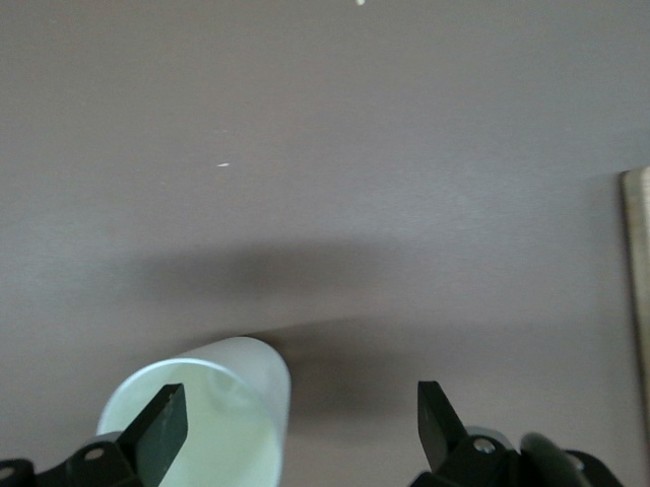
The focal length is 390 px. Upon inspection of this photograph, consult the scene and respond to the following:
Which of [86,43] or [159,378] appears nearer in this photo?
[159,378]

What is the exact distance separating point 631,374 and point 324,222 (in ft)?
0.631

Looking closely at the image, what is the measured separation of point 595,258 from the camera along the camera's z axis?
21.9 centimetres

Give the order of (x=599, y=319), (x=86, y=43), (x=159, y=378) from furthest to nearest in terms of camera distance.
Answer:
1. (x=86, y=43)
2. (x=599, y=319)
3. (x=159, y=378)

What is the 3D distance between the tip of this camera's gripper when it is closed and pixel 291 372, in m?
0.072

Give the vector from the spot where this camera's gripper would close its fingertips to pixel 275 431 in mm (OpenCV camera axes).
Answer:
(-11, 18, 0)

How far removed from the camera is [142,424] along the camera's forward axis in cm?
11.9

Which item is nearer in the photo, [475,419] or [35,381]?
[475,419]

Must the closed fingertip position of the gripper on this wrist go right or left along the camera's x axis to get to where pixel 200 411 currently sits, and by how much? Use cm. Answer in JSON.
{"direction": "left", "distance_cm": 6.0}

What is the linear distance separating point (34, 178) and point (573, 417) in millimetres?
354

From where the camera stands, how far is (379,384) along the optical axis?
0.751 feet

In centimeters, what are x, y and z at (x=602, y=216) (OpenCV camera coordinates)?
(15.5, -1.6, 21.9)

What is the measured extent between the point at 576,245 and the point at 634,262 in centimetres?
3.0

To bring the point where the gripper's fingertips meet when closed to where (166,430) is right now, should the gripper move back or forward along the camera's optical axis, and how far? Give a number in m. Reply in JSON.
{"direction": "back", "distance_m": 0.033}

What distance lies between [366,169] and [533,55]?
115mm

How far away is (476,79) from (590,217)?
3.99 inches

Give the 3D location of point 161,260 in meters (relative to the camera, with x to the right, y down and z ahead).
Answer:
(-0.101, 0.009, 0.239)

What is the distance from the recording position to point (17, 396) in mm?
246

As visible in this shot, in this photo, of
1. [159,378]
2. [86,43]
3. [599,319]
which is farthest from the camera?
[86,43]

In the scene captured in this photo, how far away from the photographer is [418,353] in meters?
0.227

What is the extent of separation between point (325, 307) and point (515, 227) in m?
0.118

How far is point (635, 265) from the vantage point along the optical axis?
0.697ft

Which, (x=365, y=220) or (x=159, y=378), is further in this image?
(x=365, y=220)

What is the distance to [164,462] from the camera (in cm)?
12.9

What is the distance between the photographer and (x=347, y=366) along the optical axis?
23.0cm

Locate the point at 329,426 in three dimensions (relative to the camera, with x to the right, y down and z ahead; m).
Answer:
(0.001, 0.107, 0.231)

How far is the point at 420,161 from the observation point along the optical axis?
0.226m
